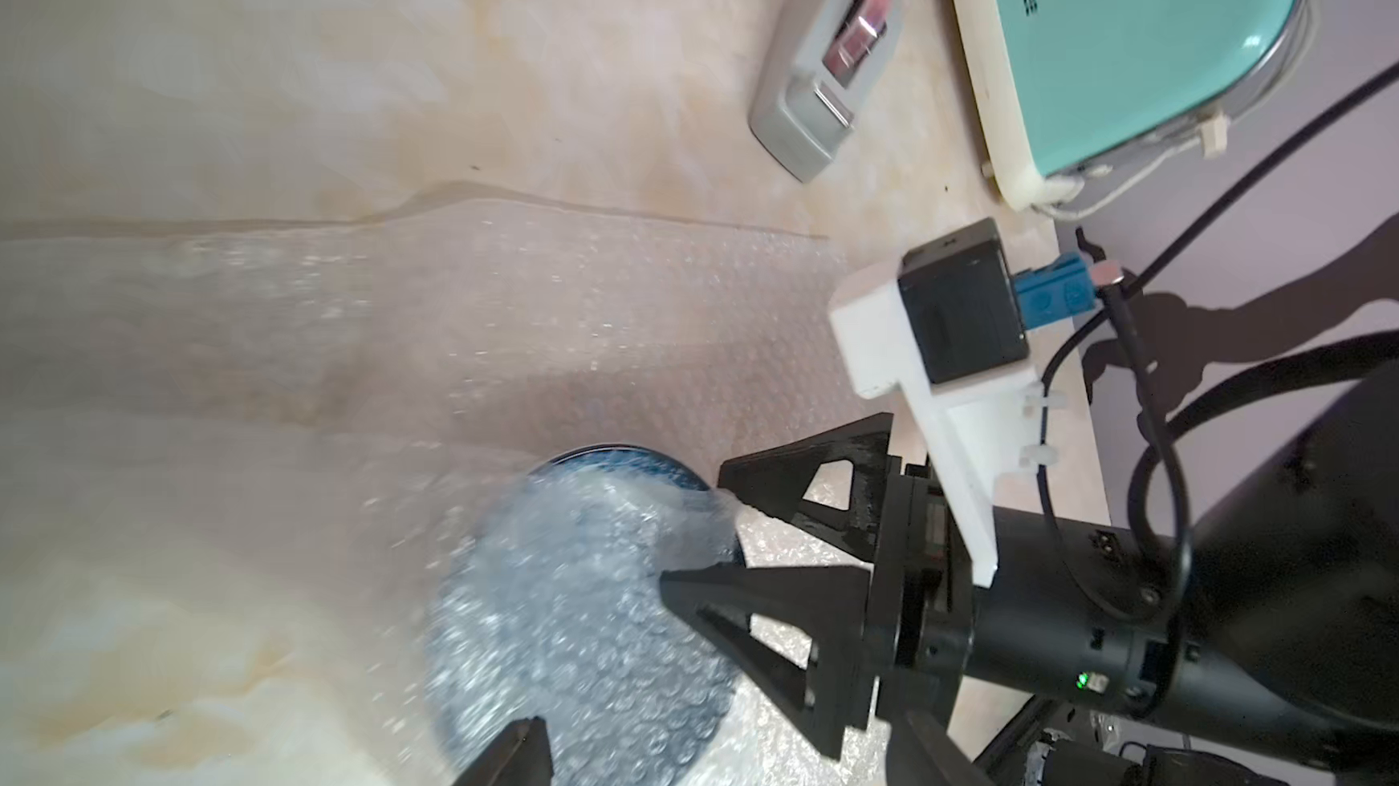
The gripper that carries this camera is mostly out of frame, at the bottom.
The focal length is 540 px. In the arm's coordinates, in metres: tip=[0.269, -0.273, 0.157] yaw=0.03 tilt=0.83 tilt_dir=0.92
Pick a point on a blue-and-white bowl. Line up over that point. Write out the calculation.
Blue-and-white bowl: pixel (586, 650)
Spot straight below the gripper: (549, 657)
Offset right in the image ~ 0.012 m
Offset up in the image ~ 0.001 m
Image right, in the arm's axes = (cos(yaw), sin(yaw)) = (cos(0.03), sin(0.03)) = (1.000, 0.030)
Image up, in the arm's axes = (-sin(yaw), cos(yaw)) = (-0.030, 1.000)
Move = offset right * image right + offset up * image up = 0.012 * (1.000, 0.030) + 0.001 * (-0.030, 1.000) = (0.012, 0.001) m
Goal = tip + move = (0.269, -0.273) + (0.012, 0.001) = (0.281, -0.272) m
Distance to move = sqrt(0.012**2 + 0.001**2) = 0.012 m
Lined up before the move (within 0.02 m)? 0.012 < 0.02, so yes
